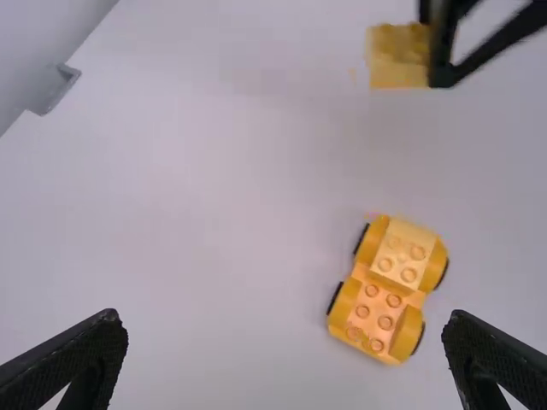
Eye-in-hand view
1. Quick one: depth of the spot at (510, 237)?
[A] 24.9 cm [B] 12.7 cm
A
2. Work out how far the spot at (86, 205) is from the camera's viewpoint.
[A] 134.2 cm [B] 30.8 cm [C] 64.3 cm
B
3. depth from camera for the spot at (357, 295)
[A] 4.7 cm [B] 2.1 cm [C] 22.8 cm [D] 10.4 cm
C
